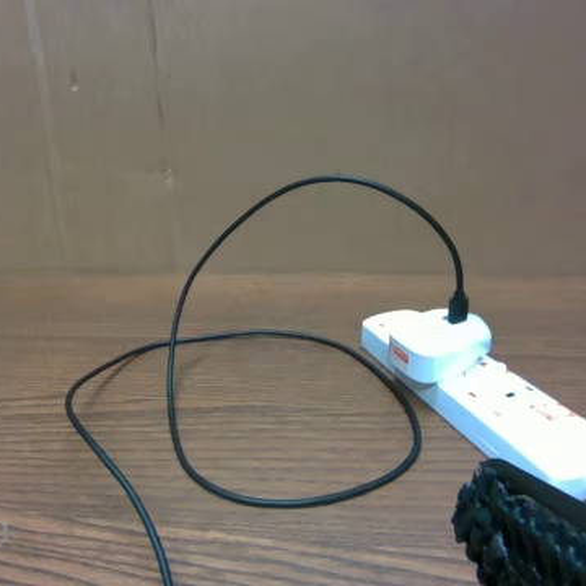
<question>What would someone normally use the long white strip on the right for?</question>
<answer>Powering several electrical devices from one outlet</answer>
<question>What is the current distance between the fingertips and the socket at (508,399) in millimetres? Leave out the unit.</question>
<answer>327</answer>
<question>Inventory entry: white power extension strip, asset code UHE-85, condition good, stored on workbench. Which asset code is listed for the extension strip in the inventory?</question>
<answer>UHE-85</answer>
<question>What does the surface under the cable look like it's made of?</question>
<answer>Wood, or a wood-look laminate</answer>
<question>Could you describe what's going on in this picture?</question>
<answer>A white power strip lies on a brown wood-grain surface with a white plug adapter fitted into it. A black cable rises from the adapter, loops around on the surface and runs out of view at the bottom. Behind it is a plain brownish backdrop, and a dark, textured gripper part pokes in at the lower right.</answer>
